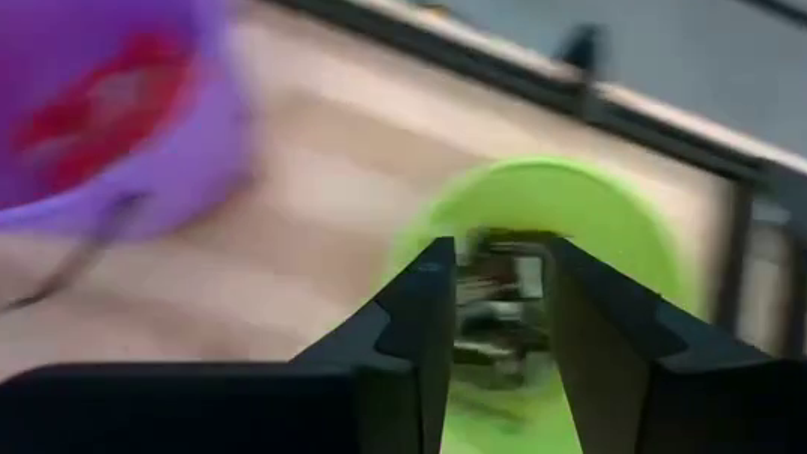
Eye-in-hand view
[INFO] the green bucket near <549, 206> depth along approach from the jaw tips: 0.168 metres
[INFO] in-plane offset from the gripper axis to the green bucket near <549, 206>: 0.039 metres right / 0.059 metres down
